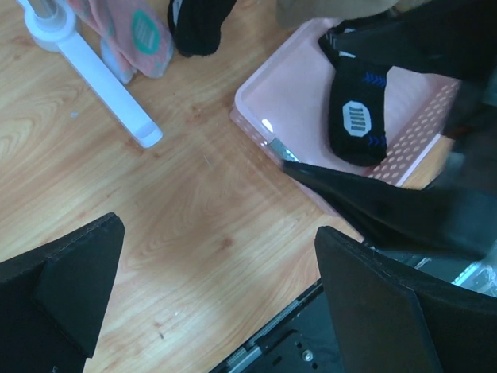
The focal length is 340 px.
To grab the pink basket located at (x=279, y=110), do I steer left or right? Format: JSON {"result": "right"}
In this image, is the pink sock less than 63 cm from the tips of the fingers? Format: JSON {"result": true}
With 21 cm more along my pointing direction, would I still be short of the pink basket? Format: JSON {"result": true}
